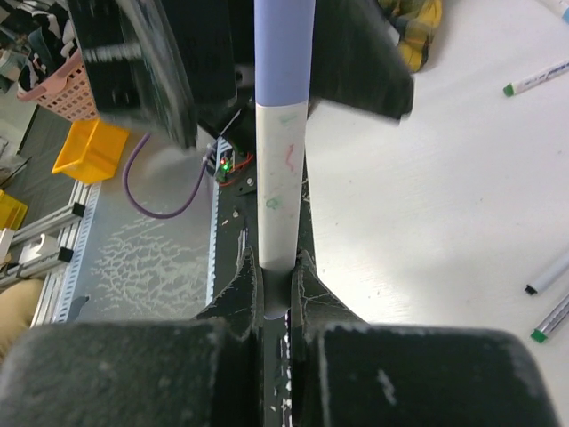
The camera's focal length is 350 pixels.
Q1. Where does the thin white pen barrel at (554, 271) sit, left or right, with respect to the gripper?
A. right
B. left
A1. A

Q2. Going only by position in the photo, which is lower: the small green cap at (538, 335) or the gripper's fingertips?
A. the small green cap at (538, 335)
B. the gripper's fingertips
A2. A

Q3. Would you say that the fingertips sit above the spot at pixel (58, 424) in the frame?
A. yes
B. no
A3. A

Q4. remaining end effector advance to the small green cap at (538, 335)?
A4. 1.7 cm.

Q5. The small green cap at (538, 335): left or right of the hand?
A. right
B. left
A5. A

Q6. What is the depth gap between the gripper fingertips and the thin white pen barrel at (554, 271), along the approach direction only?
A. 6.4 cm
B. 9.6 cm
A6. A

